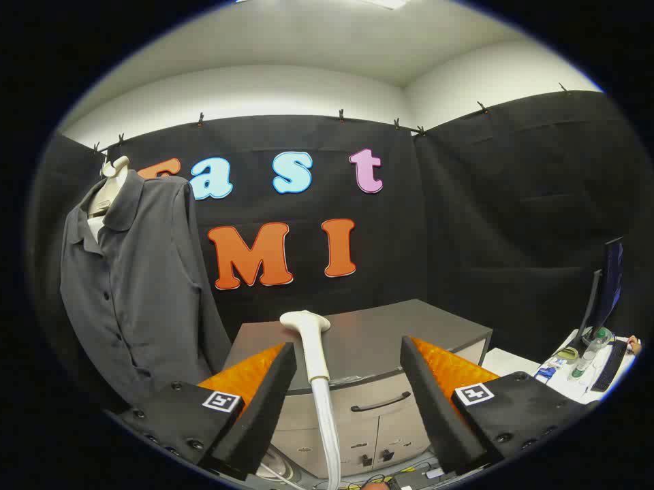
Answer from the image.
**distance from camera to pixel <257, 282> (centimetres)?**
103.7 centimetres

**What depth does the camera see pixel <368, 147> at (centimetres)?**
120.6 centimetres

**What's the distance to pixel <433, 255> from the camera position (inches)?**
49.9 inches

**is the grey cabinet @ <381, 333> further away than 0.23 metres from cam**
yep

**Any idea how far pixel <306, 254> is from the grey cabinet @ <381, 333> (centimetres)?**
70.9 centimetres

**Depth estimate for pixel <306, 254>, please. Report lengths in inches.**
43.5 inches

